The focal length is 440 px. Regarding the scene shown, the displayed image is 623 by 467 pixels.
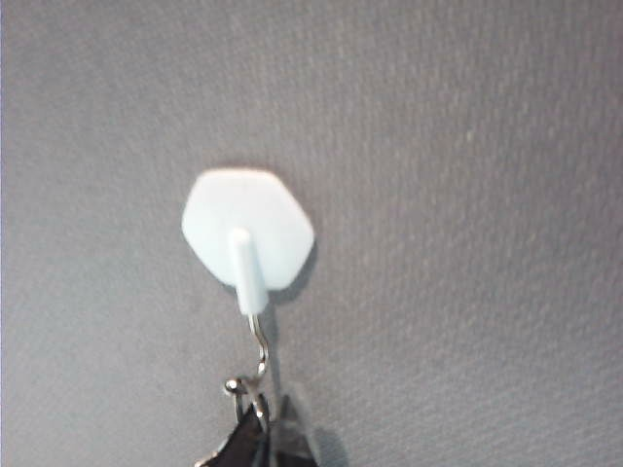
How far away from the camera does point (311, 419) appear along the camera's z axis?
122 millimetres

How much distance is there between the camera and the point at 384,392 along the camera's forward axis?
4.49 inches

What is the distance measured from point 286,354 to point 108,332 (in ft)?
0.179

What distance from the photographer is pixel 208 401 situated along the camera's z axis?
12.5cm

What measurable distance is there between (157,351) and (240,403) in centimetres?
2.8

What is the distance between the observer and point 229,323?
115mm

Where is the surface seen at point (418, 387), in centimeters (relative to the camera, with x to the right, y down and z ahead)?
(2.5, 3.9, 11.1)

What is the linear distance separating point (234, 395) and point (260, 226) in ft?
0.165

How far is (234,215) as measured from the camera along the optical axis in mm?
99

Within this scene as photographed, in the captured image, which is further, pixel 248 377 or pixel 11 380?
pixel 11 380

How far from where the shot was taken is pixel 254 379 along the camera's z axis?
11.3 centimetres

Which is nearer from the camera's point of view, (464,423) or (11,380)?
(464,423)

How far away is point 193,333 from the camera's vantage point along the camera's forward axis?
119 millimetres

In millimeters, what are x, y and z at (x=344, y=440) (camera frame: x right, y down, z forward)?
(7, 57, 122)

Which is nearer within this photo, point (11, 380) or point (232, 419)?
point (232, 419)

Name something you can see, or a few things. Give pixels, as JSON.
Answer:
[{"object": "hook", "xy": [247, 243]}]

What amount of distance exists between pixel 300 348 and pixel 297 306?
12 millimetres

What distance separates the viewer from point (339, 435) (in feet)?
0.399
